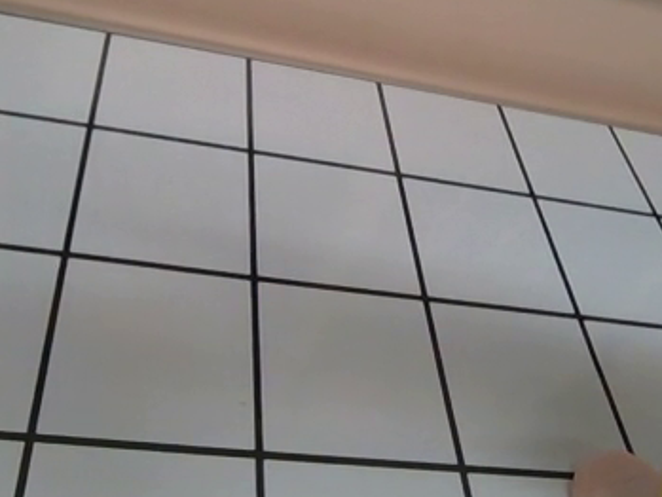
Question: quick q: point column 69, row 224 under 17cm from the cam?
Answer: no

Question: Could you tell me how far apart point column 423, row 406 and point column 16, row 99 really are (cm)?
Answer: approximately 29.5cm

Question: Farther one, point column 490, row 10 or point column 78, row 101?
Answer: point column 490, row 10

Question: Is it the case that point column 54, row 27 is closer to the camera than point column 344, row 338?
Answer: no

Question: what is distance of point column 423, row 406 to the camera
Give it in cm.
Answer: approximately 38.7cm

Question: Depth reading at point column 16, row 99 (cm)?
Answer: approximately 43.7cm

